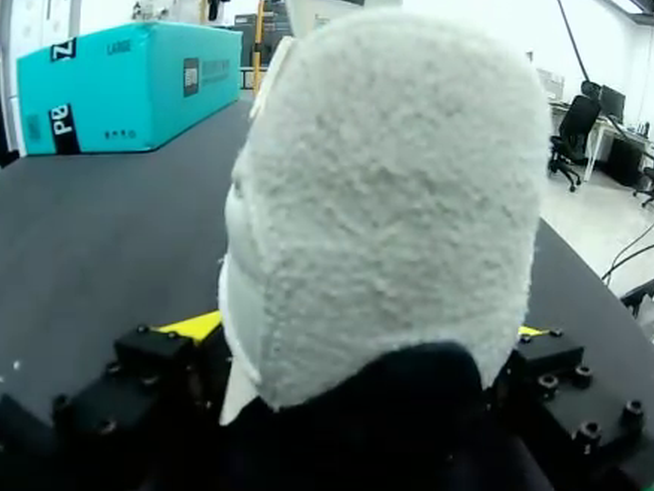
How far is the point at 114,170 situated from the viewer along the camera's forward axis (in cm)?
27.6

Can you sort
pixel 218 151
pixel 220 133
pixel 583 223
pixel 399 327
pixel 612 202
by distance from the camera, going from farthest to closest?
1. pixel 612 202
2. pixel 583 223
3. pixel 220 133
4. pixel 218 151
5. pixel 399 327

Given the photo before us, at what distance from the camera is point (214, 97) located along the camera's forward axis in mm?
487

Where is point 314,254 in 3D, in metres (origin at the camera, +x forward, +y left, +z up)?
(0.052, 0.002, -0.001)

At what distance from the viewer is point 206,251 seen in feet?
0.587

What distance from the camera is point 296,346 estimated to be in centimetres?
5.6

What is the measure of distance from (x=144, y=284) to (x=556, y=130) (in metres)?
3.695

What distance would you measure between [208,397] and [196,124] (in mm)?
459

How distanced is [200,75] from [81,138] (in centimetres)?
21.1

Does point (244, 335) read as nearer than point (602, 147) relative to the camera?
Yes

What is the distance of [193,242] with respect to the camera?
185mm

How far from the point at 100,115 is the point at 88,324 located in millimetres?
305

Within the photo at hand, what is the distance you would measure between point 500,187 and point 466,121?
0.013 meters

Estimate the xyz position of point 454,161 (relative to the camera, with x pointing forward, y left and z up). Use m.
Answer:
(0.045, -0.020, 0.013)

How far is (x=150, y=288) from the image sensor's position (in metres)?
0.148

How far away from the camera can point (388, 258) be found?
1.96 inches

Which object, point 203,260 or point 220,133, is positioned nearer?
point 203,260

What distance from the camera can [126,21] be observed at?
7.515ft

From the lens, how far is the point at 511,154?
44mm

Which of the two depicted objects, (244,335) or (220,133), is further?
(220,133)

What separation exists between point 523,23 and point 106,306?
3.797 metres

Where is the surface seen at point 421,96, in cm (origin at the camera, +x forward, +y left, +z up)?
(4.2, -1.4, 2.3)

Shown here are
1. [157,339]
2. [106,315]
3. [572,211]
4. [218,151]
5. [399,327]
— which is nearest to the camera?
[399,327]
